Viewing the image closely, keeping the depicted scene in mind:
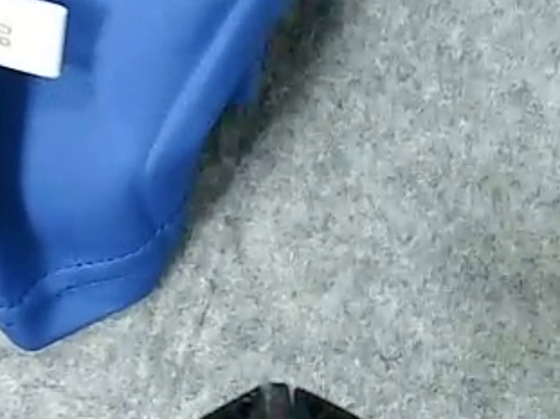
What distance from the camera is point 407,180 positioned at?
187 millimetres

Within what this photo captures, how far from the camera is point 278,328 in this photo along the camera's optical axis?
0.629 feet

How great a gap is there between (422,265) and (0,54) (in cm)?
9.9

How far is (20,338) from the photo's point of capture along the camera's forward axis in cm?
18.7

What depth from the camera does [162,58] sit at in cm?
15.5

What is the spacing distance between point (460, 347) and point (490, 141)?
0.049 m

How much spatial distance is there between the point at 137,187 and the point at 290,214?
3.9 cm

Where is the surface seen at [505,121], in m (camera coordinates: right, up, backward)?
(0.051, 0.020, -0.185)

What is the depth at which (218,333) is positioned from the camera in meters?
0.193

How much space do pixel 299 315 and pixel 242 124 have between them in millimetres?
46

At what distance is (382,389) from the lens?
19.0 cm

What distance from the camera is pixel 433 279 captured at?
18.8cm

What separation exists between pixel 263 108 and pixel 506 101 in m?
0.055

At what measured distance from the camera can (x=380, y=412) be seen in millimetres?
191

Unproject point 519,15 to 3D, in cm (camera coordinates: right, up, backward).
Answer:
(5.3, 4.3, -18.3)

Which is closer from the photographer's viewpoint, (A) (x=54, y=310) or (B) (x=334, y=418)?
(B) (x=334, y=418)

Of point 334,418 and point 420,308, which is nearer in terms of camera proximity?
point 334,418

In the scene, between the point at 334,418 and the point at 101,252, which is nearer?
the point at 334,418

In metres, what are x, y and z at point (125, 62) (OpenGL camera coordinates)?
(-0.029, 0.027, -0.157)

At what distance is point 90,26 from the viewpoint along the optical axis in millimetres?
156

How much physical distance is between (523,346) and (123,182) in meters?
0.098
